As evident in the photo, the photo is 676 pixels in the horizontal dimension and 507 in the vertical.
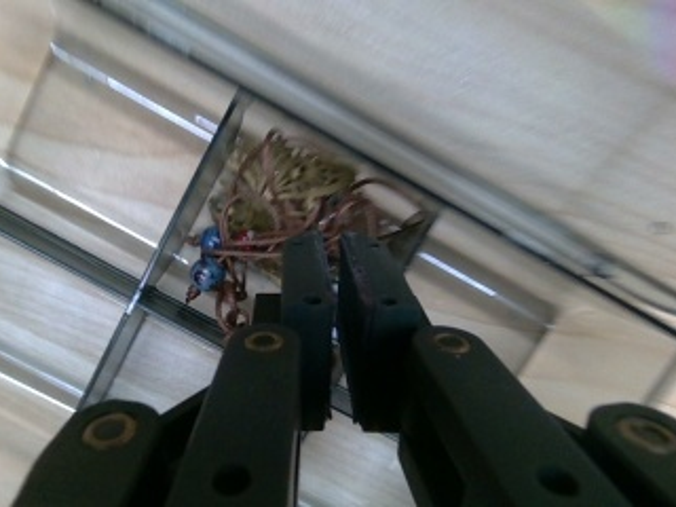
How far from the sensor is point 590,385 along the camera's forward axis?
163mm

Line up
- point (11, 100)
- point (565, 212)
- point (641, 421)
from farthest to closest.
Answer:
1. point (565, 212)
2. point (11, 100)
3. point (641, 421)

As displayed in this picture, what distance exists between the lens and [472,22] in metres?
0.141

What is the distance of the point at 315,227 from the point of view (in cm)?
13.2

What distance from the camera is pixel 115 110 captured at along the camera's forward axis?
0.133 meters

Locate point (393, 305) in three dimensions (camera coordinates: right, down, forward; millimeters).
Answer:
(9, 9, 79)

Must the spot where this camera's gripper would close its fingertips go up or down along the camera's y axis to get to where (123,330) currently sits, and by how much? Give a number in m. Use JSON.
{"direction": "down", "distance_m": 0.019}

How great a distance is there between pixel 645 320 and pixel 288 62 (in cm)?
14.3

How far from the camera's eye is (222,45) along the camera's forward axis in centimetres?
13.4

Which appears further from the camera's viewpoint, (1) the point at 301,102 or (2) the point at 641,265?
(2) the point at 641,265

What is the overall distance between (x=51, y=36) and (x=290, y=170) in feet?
0.267

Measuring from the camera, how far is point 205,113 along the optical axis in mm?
136

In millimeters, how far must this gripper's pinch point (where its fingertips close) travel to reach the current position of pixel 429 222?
49

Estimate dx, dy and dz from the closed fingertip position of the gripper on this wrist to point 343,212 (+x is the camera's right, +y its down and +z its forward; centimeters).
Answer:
(0.4, -1.9, 2.5)

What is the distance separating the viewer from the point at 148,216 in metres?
0.140

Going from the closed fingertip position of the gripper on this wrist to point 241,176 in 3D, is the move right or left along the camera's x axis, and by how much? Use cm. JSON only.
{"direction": "left", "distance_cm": 2.7}

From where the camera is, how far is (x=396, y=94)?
142 millimetres

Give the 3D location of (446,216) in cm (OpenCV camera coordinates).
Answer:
(3.4, -1.2, 14.8)

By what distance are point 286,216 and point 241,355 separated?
2.81 inches

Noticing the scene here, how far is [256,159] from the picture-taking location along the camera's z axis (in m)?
0.138

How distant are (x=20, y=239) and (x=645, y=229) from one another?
200mm

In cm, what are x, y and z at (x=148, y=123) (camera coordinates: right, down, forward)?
(-5.8, -4.0, 13.5)

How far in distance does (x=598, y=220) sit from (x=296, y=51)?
4.32 inches

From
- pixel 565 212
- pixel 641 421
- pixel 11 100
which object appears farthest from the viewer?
pixel 565 212

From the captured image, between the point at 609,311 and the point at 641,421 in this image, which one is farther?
the point at 609,311

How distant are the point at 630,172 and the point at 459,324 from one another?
72mm

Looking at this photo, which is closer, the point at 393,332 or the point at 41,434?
the point at 393,332
